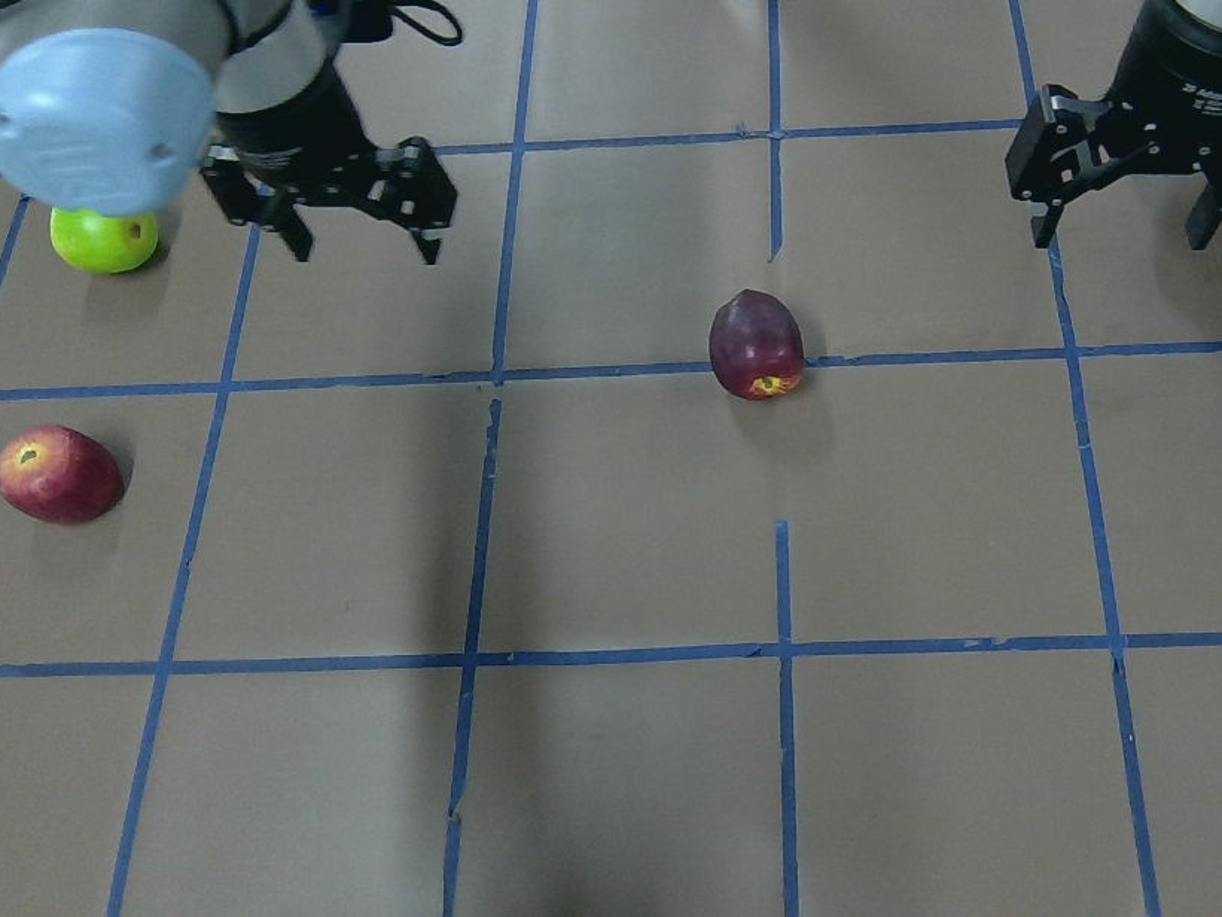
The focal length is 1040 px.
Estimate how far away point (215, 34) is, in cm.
45.8
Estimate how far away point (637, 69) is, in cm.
103.0
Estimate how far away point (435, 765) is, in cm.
76.4
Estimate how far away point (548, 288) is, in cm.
93.2
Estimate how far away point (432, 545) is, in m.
0.833
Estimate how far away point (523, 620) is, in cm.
80.5
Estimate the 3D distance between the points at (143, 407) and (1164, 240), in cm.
90.1
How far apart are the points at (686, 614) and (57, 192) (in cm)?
50.8
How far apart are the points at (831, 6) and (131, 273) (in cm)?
70.9
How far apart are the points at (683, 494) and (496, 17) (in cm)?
55.5
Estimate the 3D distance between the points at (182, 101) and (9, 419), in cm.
64.7
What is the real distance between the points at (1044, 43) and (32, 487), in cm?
95.5
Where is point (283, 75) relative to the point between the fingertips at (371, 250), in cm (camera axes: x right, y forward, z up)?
1.8, -17.4, 7.1
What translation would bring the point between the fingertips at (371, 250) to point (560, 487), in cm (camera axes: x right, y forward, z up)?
10.8, 12.4, -17.8
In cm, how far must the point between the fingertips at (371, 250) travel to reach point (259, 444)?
25.8
